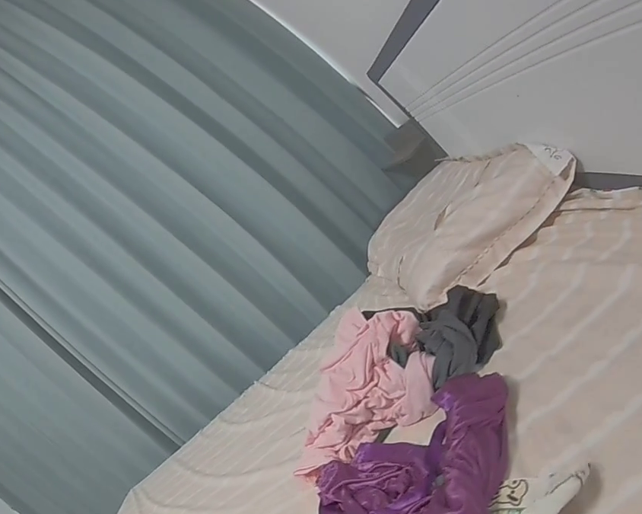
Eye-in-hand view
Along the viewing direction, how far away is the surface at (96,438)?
171.6 cm.
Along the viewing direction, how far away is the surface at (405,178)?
168.3 cm.
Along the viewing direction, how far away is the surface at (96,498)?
178.5 cm.
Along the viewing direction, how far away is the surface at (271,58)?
152.9 cm.
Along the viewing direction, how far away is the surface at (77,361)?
166.4 cm.
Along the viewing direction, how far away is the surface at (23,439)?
170.9 cm.
